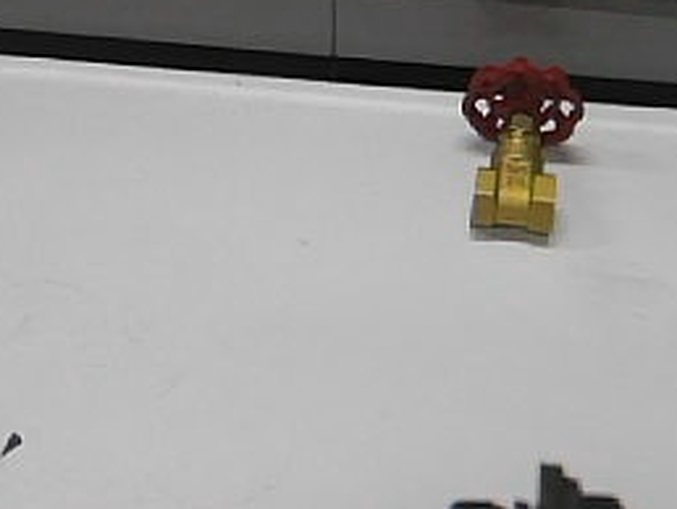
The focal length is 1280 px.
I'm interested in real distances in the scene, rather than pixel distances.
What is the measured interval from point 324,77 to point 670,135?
0.164 meters

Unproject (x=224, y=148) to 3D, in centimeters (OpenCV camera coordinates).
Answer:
(-4.8, -4.6, 56.8)

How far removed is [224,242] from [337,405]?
3.87 inches

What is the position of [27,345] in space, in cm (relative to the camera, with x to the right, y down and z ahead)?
(-10.9, 3.2, 47.9)

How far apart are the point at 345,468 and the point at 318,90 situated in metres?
0.224

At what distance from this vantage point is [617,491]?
42.6 centimetres

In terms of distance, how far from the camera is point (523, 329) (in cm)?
48.6

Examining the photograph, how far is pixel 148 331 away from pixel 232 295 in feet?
0.114

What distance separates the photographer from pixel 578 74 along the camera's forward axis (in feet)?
1.961

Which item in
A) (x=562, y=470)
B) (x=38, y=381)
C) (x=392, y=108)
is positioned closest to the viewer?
(x=562, y=470)

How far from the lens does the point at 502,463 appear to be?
0.436 meters

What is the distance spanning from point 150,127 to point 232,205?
0.065 m

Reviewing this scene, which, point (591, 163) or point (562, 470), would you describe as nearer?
point (562, 470)

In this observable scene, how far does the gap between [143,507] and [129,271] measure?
11.5 cm

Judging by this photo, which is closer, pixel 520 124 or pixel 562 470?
pixel 562 470

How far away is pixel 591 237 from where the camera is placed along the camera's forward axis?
52.7 cm

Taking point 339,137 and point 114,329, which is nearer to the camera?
point 114,329

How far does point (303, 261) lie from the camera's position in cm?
51.5

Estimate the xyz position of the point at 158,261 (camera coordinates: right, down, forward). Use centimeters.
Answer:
(-6.8, 0.3, 51.5)

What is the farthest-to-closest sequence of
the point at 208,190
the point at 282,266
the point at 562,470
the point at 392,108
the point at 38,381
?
the point at 392,108
the point at 208,190
the point at 282,266
the point at 38,381
the point at 562,470

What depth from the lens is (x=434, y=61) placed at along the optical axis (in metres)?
0.601

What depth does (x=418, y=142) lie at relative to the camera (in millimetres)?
574

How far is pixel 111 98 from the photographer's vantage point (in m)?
0.596
